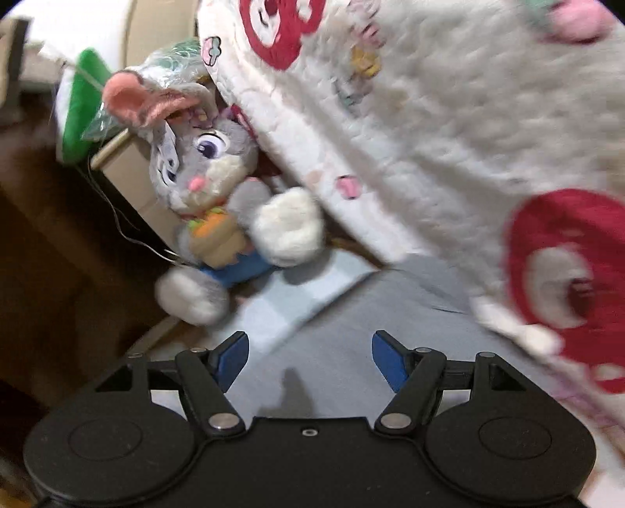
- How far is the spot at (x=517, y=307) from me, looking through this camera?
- The camera is 24.9 centimetres from the spot at (x=517, y=307).
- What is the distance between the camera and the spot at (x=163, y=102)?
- I'd say 35.5 centimetres.
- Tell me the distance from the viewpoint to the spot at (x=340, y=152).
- 38.8 centimetres or so.
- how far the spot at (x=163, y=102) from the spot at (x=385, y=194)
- Close to 36.5 centimetres.
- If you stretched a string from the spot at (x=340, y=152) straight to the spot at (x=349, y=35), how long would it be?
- About 18.5 centimetres, straight-line.
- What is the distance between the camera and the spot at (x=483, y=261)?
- I'd estimate 28.1 centimetres.
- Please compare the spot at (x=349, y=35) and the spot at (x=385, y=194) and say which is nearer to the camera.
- The spot at (x=349, y=35).
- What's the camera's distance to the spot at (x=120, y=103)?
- The spot at (x=120, y=103) sits about 34.0 centimetres away.
